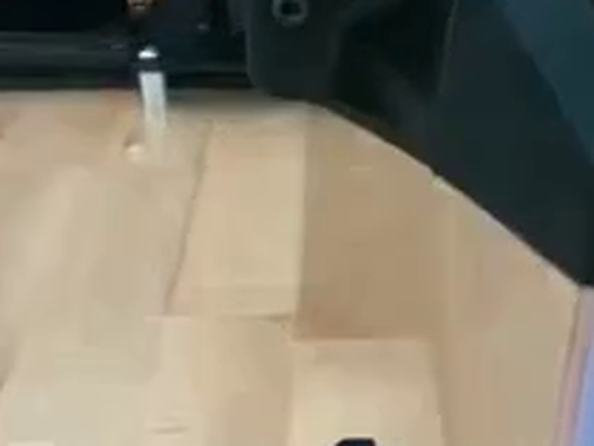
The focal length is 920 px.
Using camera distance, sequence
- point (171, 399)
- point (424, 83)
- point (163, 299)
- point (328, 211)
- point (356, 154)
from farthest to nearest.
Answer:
point (356, 154)
point (328, 211)
point (163, 299)
point (171, 399)
point (424, 83)

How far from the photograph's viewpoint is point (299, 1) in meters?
0.131

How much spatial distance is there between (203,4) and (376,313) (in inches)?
9.18

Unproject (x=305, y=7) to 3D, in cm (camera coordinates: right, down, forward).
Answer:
(0.2, -2.9, 13.2)

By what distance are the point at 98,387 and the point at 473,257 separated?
0.481 feet

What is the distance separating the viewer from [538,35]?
9.3cm

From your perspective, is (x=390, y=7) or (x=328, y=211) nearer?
(x=390, y=7)

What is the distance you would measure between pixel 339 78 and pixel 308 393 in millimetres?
175

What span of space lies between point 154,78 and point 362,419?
246mm

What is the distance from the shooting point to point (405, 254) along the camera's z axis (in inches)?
14.10

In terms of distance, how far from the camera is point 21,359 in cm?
31.9

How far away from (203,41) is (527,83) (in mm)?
396

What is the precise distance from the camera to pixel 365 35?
0.438ft

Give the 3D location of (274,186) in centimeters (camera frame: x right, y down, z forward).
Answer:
(-0.8, -1.5, 40.8)

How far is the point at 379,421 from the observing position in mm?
283

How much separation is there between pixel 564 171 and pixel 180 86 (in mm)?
407

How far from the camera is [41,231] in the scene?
0.385 meters

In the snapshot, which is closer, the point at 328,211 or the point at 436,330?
the point at 436,330

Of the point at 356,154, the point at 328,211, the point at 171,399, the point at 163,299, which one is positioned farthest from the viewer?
the point at 356,154

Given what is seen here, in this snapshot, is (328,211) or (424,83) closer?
(424,83)

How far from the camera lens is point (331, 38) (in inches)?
5.30

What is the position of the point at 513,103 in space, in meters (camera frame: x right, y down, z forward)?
(0.023, -0.013, 0.097)

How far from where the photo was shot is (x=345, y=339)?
31.7 centimetres
